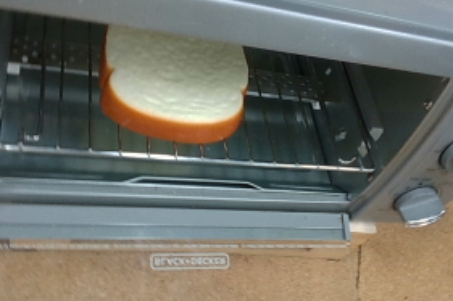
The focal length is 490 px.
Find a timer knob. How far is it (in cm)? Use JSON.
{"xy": [419, 206], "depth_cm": 40.3}
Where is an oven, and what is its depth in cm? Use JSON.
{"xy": [365, 126], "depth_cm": 40.6}
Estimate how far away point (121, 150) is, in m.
0.315
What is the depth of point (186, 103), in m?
0.320
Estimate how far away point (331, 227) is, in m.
0.419
